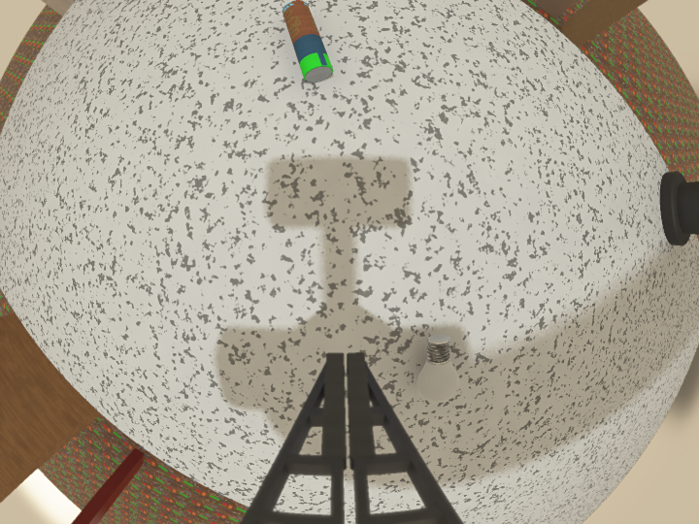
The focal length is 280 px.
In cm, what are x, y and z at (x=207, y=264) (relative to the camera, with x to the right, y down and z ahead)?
(-8.7, 0.1, 15.6)

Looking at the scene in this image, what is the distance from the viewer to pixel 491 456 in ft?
0.59

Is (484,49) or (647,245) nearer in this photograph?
(484,49)

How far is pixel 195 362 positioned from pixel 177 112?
172mm

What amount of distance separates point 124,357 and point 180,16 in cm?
28.1

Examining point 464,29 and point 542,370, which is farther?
point 542,370

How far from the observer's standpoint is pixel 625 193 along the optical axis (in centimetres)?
16.4

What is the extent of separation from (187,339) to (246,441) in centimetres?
8.8

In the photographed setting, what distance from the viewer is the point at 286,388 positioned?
0.544 feet

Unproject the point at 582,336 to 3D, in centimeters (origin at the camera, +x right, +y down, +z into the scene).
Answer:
(19.8, 6.3, 17.4)

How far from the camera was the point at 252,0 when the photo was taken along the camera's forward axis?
0.14 metres

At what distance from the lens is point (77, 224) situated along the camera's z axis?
14.8 cm

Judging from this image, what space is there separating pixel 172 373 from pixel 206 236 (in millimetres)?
104

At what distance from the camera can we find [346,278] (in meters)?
0.16

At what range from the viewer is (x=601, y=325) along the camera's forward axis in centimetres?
17.5

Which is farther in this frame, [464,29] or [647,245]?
[647,245]

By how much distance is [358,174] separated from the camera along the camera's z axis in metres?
0.15
